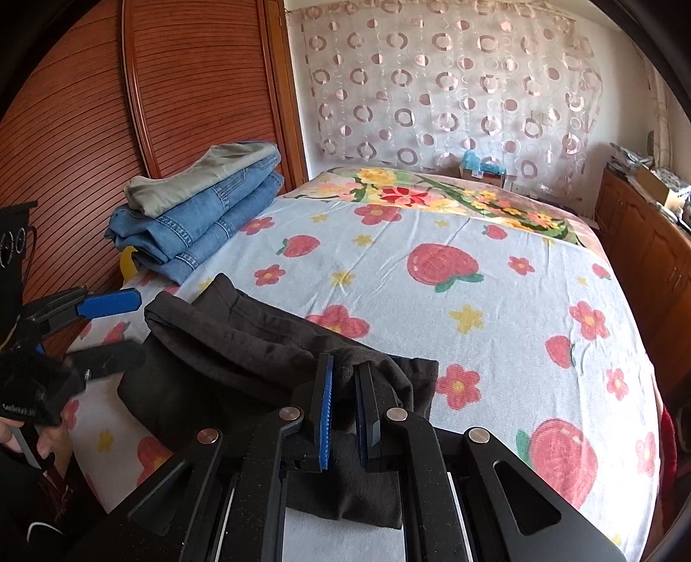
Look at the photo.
**Question:** the surface at (191, 212) further than 0.1 m from cam
(yes/no)
**Answer:** Yes

**Question:** Depth to the surface at (445, 250), please.
**Answer:** 0.278 m

**Question:** How far is the surface at (392, 227) from the surface at (191, 212)?
**Answer:** 0.252 m

**Question:** Less than 0.06 m between the lens and the surface at (359, 525)? (yes/no)
**Answer:** No

**Question:** Depth ordering question: the surface at (242, 349) in front of the surface at (392, 227) relative to the camera? (yes/no)
**Answer:** Yes

**Question:** Less than 0.77 m from the camera: is that where the surface at (382, 144) is? (yes/no)
**Answer:** No

